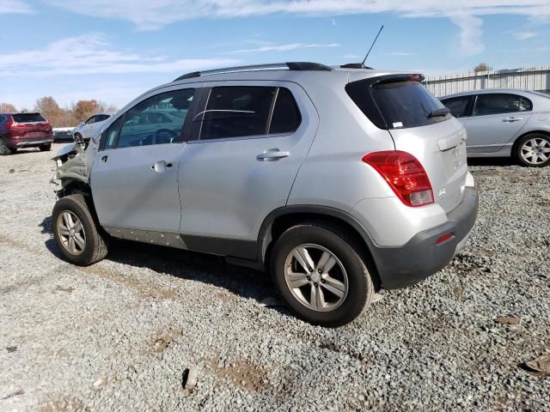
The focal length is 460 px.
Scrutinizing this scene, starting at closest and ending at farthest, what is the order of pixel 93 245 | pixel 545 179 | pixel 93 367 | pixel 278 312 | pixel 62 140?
pixel 93 367 → pixel 278 312 → pixel 93 245 → pixel 545 179 → pixel 62 140

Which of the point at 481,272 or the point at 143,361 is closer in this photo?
the point at 143,361

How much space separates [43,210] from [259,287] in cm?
523

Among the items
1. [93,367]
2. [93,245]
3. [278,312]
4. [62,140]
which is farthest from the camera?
[62,140]

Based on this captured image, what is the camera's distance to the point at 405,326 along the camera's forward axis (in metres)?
3.32

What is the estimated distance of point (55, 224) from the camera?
199 inches

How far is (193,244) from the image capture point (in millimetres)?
3965

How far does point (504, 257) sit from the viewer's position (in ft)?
14.4

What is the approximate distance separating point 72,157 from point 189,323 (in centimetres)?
313

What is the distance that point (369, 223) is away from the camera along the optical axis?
2.98 metres

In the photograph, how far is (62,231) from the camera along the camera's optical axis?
198 inches

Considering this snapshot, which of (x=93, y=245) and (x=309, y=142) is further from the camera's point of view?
(x=93, y=245)

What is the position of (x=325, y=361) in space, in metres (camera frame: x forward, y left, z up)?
(2.95, -0.32, -1.00)

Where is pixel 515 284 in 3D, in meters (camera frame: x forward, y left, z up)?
(3.81, -1.98, -0.65)

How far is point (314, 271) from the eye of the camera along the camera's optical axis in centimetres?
330

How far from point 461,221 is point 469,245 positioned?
1639mm

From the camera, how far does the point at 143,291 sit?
13.9 ft

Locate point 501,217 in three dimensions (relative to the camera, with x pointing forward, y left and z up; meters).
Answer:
(5.62, -2.75, -0.14)

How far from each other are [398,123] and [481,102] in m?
6.80

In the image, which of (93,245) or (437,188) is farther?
(93,245)

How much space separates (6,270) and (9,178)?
331 inches

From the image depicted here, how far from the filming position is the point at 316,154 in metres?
3.14

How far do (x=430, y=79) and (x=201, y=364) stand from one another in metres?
21.9
